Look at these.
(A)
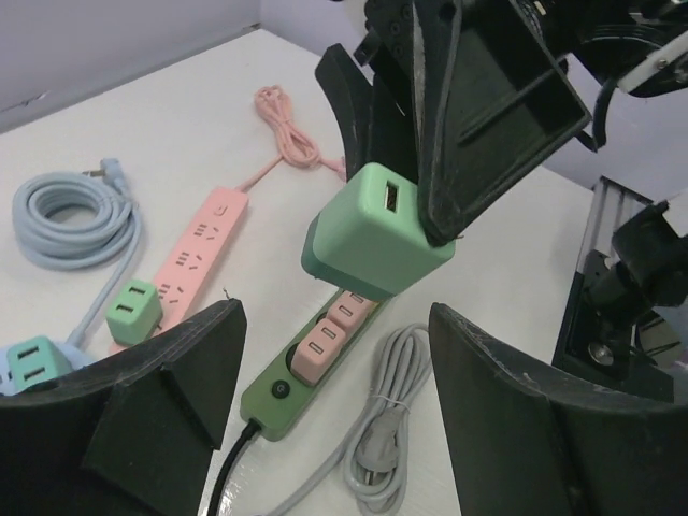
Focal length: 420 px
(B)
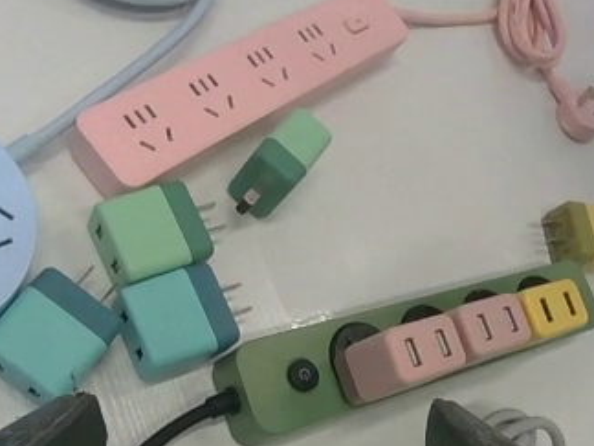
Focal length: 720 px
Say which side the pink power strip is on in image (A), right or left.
left
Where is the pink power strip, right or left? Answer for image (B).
left
